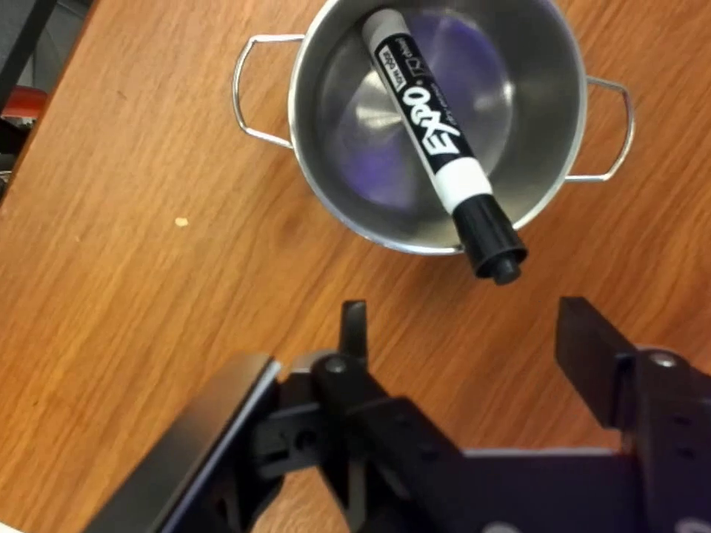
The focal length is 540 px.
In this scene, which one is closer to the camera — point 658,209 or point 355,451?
point 355,451

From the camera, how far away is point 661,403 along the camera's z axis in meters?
0.105

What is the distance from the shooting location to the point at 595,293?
255 mm

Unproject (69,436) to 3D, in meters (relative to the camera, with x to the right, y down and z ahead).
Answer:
(-0.143, 0.085, 0.278)

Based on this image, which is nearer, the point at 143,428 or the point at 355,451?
the point at 355,451

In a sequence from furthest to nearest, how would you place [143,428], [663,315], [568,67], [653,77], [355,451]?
[143,428]
[663,315]
[653,77]
[568,67]
[355,451]

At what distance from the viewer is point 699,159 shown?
0.240 meters

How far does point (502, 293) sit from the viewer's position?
25.6 centimetres

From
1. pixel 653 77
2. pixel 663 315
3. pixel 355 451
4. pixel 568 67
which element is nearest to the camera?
pixel 355 451

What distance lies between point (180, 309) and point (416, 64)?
0.515ft

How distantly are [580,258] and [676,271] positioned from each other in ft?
0.152

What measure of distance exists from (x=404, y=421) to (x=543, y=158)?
0.130m

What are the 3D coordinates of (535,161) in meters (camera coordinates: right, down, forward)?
(0.066, -0.039, 0.199)

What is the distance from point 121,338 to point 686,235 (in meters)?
0.273

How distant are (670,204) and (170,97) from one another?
230mm

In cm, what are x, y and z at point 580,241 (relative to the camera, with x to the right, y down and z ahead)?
(10.5, -1.2, 25.0)

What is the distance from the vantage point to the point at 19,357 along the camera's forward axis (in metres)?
0.270

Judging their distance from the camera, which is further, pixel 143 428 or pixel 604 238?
pixel 143 428

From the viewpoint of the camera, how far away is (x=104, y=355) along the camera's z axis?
26.9cm

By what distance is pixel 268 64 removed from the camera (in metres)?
0.238

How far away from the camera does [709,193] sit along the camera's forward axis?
0.797ft

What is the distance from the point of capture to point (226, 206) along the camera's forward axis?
0.252 m

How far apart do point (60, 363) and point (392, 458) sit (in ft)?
0.778
